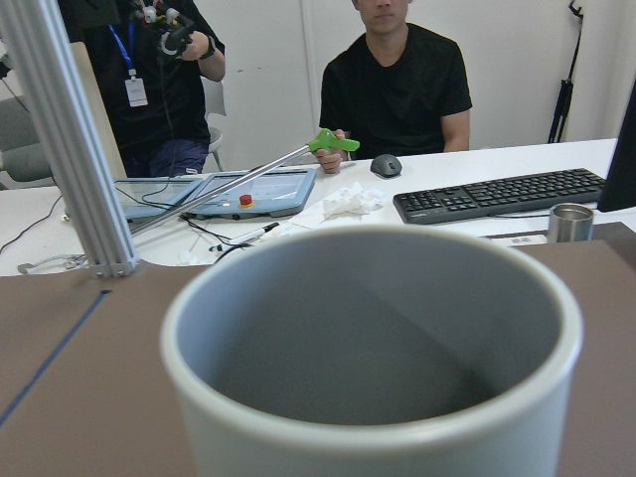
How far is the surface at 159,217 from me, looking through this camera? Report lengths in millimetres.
1013
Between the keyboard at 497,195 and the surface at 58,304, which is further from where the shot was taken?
keyboard at 497,195
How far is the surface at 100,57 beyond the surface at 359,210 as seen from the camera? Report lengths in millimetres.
501
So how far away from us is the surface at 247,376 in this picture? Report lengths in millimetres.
132
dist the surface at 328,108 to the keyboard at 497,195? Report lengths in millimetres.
730
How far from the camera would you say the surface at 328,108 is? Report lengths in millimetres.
1509
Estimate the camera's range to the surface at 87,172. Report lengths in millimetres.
589
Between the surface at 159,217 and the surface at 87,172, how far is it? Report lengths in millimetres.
429
